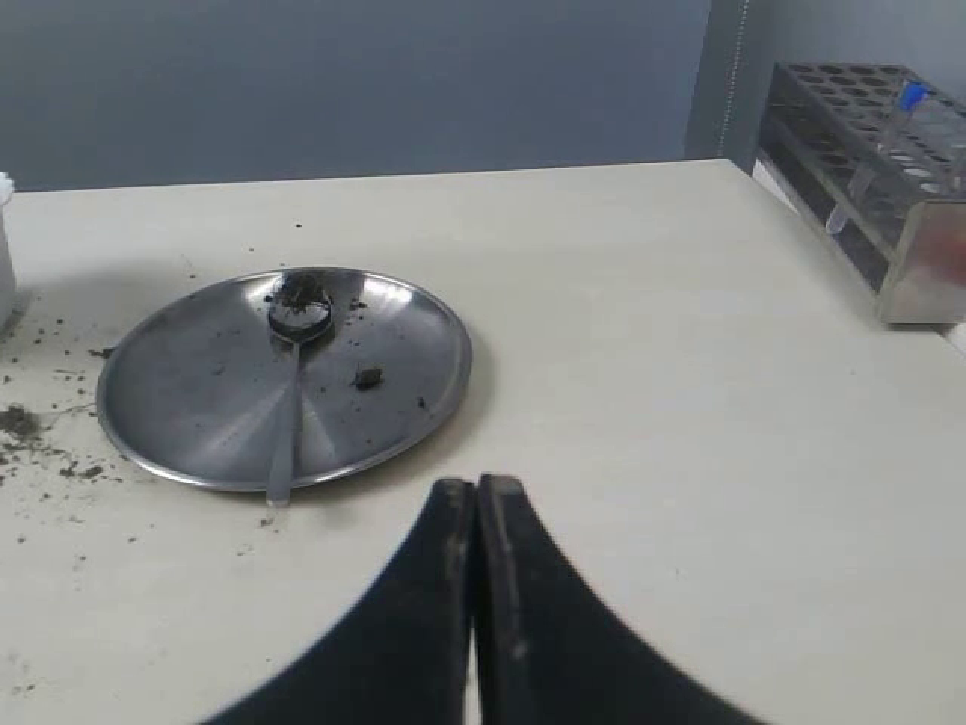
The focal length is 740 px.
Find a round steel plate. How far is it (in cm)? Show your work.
Location: (396, 364)
Endpoints: (112, 442), (455, 316)
Size in pixels = √((455 − 112)² + (442 − 316)²) = 365 px
Actual size ≈ 19.9 cm
Distance = focal length × actual size / size in pixels = 740 × 19.9 / 365 = 40.3 cm
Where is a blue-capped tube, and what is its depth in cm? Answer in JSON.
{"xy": [906, 101], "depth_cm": 49.4}
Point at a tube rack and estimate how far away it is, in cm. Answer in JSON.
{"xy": [861, 168], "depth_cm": 51.0}
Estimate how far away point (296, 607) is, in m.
0.314
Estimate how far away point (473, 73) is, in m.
0.887
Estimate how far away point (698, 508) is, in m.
0.361
